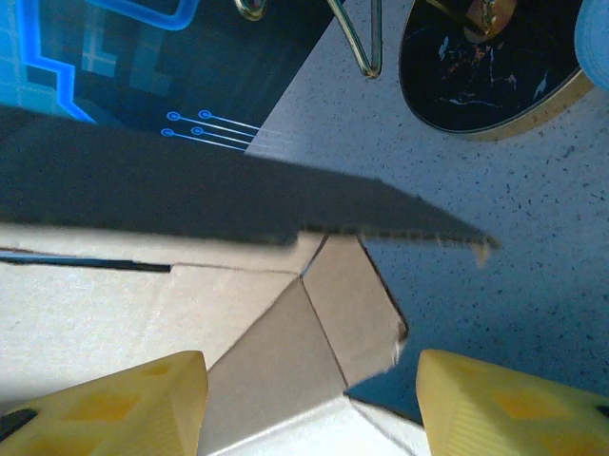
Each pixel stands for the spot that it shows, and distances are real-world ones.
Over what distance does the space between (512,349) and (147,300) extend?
0.21 m

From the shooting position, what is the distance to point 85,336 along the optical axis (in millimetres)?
157

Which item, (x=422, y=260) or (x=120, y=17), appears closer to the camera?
(x=422, y=260)

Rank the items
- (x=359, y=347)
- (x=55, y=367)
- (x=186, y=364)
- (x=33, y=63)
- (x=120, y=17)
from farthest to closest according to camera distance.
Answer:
(x=33, y=63) → (x=120, y=17) → (x=55, y=367) → (x=359, y=347) → (x=186, y=364)

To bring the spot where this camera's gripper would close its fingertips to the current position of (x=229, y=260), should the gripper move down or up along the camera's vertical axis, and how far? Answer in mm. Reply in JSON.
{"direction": "up", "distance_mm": 24}

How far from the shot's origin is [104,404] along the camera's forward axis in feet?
0.24

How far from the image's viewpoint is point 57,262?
114mm

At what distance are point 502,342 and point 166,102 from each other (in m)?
0.47

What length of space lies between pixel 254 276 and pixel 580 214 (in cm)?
18.2

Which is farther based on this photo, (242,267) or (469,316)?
(469,316)

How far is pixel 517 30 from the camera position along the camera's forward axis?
0.719ft

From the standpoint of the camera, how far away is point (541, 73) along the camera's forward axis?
20.6cm

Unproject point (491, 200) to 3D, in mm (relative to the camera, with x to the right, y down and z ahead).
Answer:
(123, -21, 246)

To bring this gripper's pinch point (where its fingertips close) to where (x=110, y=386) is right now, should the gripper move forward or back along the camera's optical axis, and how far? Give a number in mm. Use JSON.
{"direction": "back", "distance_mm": 20}

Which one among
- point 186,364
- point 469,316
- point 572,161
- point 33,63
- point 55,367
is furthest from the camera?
point 33,63

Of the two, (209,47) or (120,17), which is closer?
(120,17)

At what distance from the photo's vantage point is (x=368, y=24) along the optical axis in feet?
1.20

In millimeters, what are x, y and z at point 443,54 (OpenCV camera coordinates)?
(98, -126, 263)

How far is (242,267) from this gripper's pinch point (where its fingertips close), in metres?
0.06

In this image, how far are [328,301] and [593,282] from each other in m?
0.15

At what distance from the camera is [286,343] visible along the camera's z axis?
0.529 feet

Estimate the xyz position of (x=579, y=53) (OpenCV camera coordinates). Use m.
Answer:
(0.113, -0.074, 0.152)

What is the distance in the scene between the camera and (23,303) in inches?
4.98

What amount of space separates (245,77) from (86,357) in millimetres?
399

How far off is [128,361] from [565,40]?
286 mm

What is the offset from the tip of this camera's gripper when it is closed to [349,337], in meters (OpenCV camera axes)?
(0.014, 0.002, 0.037)

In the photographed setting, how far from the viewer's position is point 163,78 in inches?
18.04
